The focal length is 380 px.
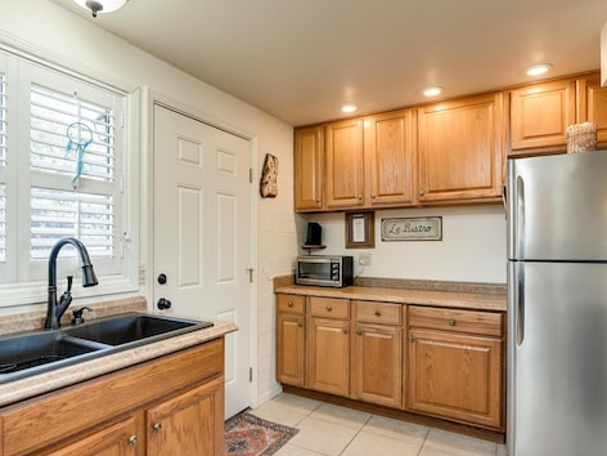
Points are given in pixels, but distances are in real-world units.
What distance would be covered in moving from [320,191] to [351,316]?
43.7 inches

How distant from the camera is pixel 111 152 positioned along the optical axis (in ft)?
6.34

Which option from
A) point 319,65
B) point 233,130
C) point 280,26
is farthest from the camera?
point 233,130

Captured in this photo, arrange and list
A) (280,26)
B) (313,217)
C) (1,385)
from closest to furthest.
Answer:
(1,385)
(280,26)
(313,217)

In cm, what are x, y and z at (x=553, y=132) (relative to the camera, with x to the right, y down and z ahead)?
(158, -60, 250)

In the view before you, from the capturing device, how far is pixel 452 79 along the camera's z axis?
8.33ft

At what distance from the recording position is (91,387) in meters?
1.12

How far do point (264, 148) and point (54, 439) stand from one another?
2.44 m

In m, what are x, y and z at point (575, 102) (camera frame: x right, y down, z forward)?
(1.67, -0.77, 2.45)

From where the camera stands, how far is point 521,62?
2304 millimetres

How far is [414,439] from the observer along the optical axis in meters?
2.46

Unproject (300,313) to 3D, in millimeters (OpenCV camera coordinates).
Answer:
(-32, 697, 3054)

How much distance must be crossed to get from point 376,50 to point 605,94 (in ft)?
4.64

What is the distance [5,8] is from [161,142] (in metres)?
0.86

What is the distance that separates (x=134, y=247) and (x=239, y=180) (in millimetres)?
1027

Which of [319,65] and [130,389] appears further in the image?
[319,65]

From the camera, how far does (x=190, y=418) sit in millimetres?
1478

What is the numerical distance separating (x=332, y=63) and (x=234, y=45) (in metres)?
0.59

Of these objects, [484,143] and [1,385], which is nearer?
[1,385]

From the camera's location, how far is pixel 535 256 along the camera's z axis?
2.05 m

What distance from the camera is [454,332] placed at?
2.49 m

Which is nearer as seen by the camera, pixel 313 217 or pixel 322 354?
pixel 322 354

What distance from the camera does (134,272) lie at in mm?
1985
